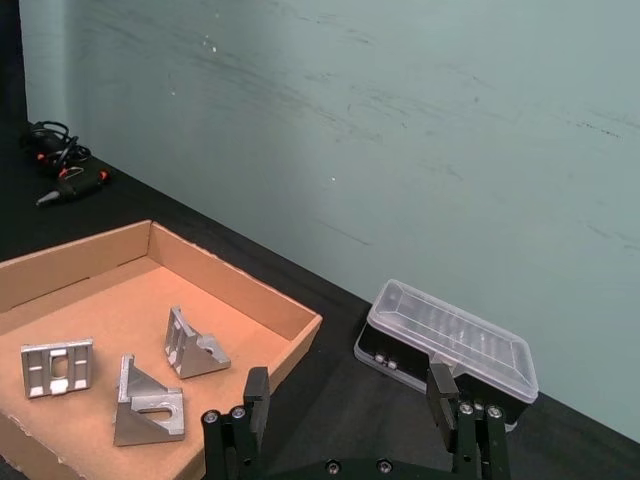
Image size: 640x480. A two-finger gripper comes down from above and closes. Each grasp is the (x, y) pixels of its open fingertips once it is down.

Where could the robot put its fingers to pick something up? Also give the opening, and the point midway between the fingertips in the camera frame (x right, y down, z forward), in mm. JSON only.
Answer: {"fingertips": [[188, 319], [193, 388]], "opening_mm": 70, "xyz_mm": [-94, 81, 289]}

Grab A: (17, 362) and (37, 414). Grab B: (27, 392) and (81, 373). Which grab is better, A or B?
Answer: A

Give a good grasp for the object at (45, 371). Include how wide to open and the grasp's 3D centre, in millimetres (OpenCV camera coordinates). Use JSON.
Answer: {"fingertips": [[54, 401], [57, 364]], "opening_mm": 29, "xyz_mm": [-160, 86, 238]}

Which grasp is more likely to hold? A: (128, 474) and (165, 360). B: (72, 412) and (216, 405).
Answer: B

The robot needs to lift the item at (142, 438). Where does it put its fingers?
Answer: [[95, 408], [199, 404]]

